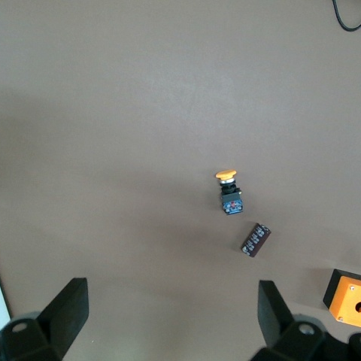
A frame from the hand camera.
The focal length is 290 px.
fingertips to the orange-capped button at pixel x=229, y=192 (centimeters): 39.1
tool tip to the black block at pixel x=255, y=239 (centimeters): 41.6
